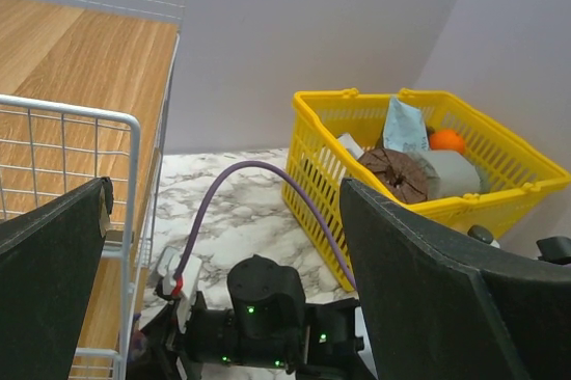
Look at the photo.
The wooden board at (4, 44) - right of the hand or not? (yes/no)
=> No
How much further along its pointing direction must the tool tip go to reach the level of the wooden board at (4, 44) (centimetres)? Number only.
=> 17.8
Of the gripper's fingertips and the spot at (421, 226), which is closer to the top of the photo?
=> The gripper's fingertips
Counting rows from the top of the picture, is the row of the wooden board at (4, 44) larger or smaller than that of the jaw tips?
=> Smaller
